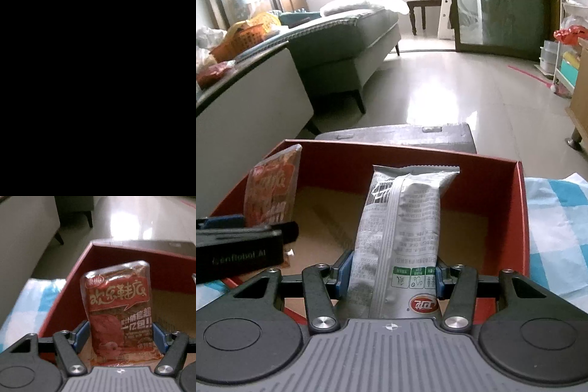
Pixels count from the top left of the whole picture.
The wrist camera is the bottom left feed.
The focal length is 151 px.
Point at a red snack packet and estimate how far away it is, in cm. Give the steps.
Pixel: (119, 308)
Edge pixels: (87, 318), (151, 310)
Span in the image = √((151 − 87)² + (318 − 310)²) = 64 px
True span ≈ 6.5 cm
Distance = focal length × true span ÷ span in the image = 151 × 6.5 ÷ 64 = 15.3 cm
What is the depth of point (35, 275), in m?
0.582
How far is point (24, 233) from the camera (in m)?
0.381
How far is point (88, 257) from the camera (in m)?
0.208
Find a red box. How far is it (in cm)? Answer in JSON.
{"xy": [160, 262], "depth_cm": 22.0}
